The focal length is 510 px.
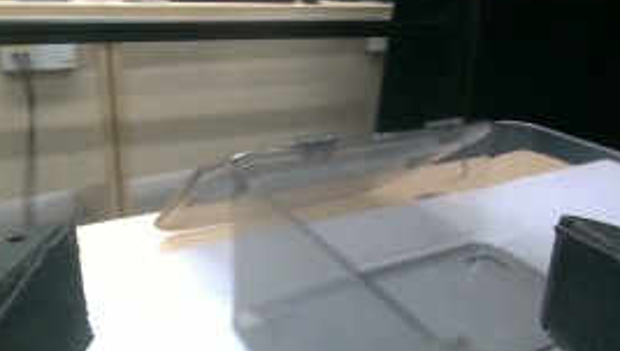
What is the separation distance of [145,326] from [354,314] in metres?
0.152

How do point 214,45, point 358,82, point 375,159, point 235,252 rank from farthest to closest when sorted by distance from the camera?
point 358,82
point 214,45
point 375,159
point 235,252

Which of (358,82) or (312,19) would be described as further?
(358,82)

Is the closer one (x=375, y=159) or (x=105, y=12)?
(x=375, y=159)

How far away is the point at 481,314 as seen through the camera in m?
0.320

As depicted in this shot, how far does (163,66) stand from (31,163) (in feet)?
1.474

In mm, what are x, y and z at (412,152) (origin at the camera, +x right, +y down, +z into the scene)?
(65, -15, 337)

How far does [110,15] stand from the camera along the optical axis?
50.38 inches

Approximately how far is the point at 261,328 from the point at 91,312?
10.8 cm

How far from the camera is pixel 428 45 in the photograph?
144.8cm

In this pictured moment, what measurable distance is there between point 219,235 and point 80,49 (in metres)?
1.093

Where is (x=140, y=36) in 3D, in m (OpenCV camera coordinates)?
(-0.339, -0.277, 0.995)

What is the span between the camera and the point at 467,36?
1430 millimetres

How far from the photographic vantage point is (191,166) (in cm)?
160.0

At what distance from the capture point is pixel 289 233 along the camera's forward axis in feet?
0.672

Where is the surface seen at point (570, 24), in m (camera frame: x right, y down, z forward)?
(0.653, -0.379, 1.362)

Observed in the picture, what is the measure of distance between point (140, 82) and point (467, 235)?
120.5cm

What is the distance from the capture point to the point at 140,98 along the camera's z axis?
4.657 feet

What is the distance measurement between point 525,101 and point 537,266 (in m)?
1.239

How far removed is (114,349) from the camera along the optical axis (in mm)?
255

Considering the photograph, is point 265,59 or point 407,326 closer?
point 407,326

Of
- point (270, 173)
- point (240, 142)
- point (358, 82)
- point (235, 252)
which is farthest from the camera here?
point (358, 82)

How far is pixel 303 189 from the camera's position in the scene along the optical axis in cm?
29.9
